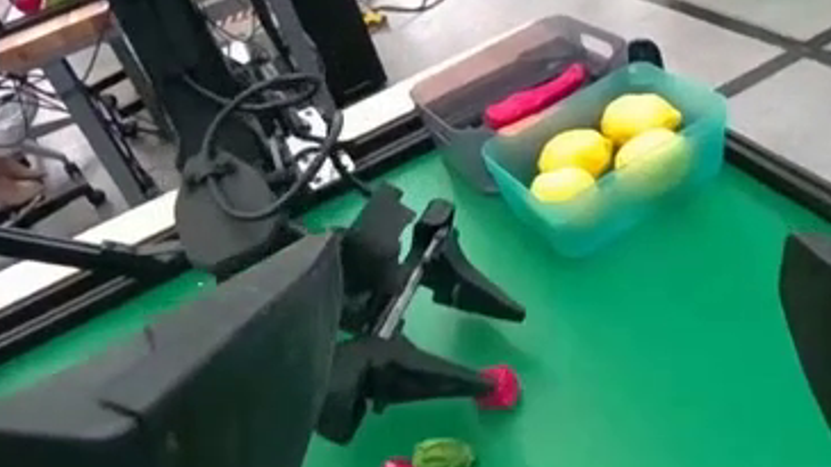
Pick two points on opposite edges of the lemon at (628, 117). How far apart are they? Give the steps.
True span ≈ 6.5 cm
Opposite edges: (602, 125), (672, 106)
Span in the image = sqrt((672 - 602)^2 + (125 - 106)^2) = 73 px
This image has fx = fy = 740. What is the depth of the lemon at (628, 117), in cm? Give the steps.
Distance from the camera = focal length * true span / span in the image = 740 * 6.5 / 73 = 65.9 cm
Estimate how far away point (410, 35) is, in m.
3.47
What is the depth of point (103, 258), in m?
0.72
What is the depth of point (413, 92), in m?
0.78
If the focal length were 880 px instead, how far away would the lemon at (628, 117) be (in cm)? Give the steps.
Distance from the camera = focal length * true span / span in the image = 880 * 6.5 / 73 = 78.4 cm
